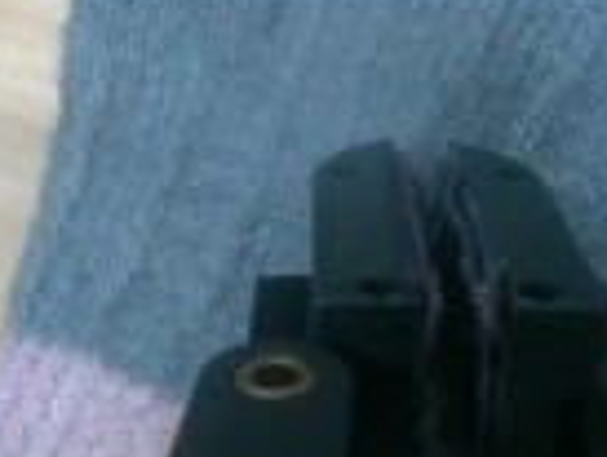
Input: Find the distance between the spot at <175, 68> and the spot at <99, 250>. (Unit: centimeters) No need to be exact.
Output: I'd say 2 centimeters.
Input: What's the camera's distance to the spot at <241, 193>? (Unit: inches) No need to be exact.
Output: Somewhere near 4 inches.
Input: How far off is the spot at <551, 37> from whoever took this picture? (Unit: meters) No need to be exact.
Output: Looks like 0.10 meters.
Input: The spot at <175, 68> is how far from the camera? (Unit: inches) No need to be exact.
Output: 4 inches or so.
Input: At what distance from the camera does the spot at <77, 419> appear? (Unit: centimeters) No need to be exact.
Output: Estimated at 10 centimeters.
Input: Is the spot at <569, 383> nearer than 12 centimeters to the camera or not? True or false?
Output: true
